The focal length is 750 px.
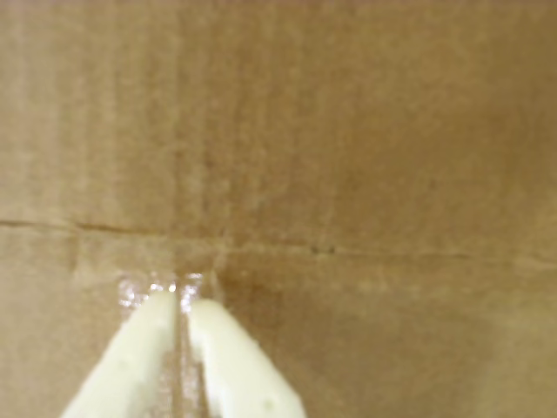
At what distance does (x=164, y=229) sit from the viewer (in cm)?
9.5

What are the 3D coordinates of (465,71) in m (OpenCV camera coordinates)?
(0.022, -0.016, 0.089)

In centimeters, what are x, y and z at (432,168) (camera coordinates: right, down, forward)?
(1.9, -0.4, 9.2)

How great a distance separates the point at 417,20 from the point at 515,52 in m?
0.013

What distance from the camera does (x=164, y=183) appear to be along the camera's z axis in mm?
92

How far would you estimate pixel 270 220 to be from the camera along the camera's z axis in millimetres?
94

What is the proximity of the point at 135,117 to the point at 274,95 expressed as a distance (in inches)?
0.68

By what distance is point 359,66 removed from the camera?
0.292 feet

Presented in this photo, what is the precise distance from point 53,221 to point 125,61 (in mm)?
23

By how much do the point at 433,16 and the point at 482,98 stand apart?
0.012 m

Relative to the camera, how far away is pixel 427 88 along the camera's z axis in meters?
0.090

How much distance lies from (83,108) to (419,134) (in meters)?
0.041

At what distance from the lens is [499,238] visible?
0.313ft

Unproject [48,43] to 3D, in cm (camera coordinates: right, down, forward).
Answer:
(-2.8, -1.9, 8.8)

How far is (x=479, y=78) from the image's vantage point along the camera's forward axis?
90 mm

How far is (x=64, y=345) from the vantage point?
10.2 centimetres

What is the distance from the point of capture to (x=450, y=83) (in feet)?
0.294
